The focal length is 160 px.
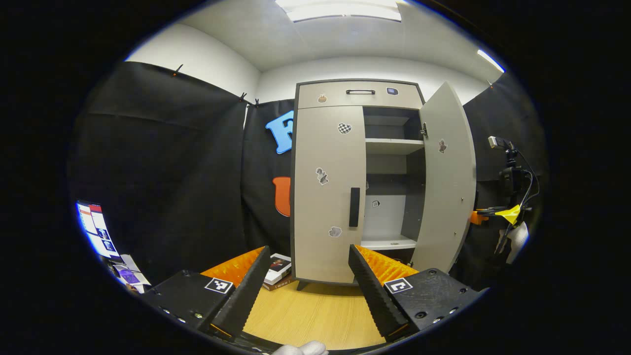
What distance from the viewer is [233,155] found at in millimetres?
960

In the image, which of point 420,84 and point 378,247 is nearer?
point 378,247

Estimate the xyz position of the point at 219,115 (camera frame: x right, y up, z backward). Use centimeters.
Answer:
(-62.0, 48.1, -82.4)

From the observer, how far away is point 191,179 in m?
0.685

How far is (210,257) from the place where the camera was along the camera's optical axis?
715mm

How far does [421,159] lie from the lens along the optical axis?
501 millimetres

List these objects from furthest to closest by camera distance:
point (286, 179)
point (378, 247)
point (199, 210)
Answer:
point (286, 179), point (199, 210), point (378, 247)

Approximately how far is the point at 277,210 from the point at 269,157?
1.363 feet

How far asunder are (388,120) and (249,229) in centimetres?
117.5

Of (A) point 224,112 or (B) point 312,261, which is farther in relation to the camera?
(A) point 224,112

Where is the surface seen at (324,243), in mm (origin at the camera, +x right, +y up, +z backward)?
(40, -255, -512)

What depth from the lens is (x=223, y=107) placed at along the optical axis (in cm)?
84.3

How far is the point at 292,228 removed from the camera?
21.11 inches

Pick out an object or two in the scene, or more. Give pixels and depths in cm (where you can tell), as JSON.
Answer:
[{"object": "shelves", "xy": [392, 145], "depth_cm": 52.3}, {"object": "table", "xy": [315, 315]}, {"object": "shoe cabinet", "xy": [357, 93], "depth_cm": 48.6}]

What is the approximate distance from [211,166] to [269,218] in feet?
1.814

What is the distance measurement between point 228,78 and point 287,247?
184.4cm

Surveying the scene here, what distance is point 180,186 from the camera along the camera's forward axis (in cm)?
62.2

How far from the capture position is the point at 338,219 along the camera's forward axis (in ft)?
1.644
